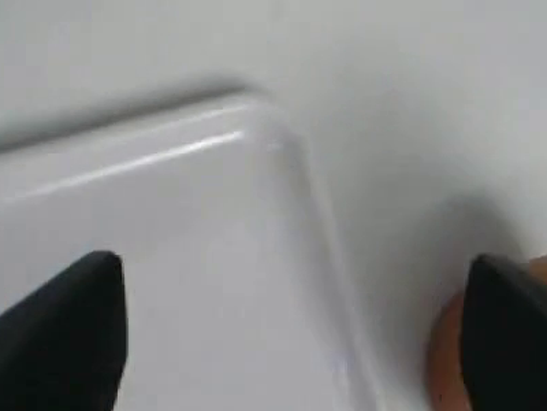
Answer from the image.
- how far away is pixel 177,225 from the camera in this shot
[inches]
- Roughly 11.5 inches.
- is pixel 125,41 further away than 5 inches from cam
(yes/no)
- Yes.
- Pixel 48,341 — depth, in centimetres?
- Roughly 8.8 centimetres.
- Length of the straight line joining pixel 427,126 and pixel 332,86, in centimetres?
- Roughly 5.5 centimetres.
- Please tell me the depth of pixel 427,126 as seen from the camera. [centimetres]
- Roughly 34.3 centimetres.
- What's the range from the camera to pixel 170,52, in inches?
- Roughly 11.8 inches.
